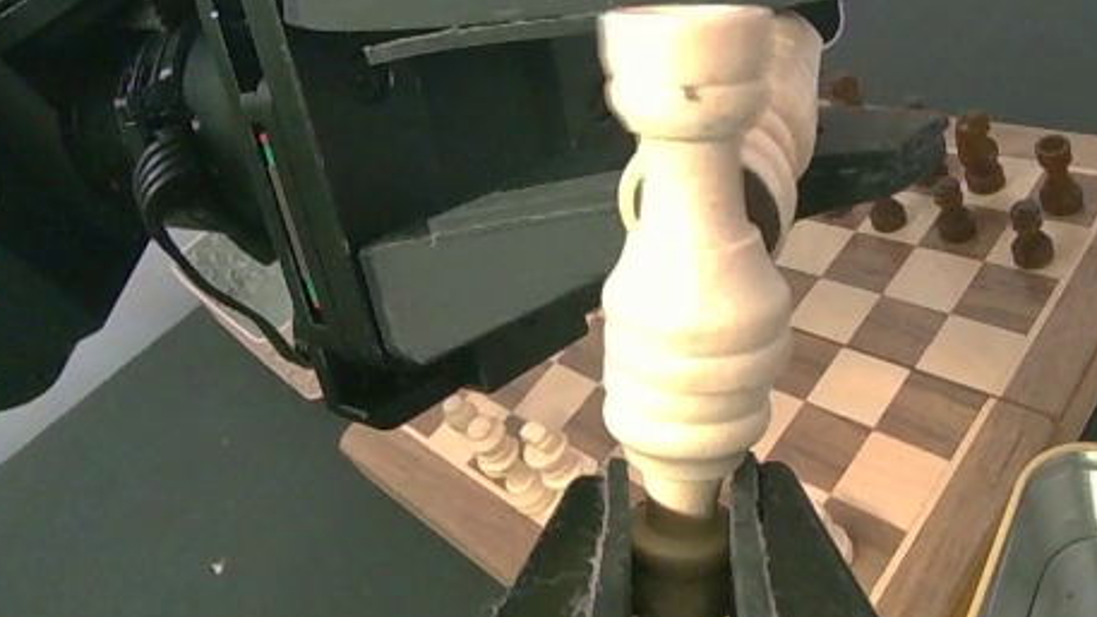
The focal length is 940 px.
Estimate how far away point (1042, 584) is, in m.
0.293
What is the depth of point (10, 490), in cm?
57.7
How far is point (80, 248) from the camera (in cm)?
21.2
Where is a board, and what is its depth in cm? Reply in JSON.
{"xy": [944, 361], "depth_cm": 34.6}
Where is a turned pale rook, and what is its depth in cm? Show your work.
Position in the image: (694, 298)
Endpoints: (618, 261), (772, 259)
Size in the image = sqrt((772 - 618)^2 + (261 - 259)^2) = 154 px
True size ≈ 1.4 cm
Depth = focal length * true size / size in the image = 940 * 1.4 / 154 = 8.5 cm
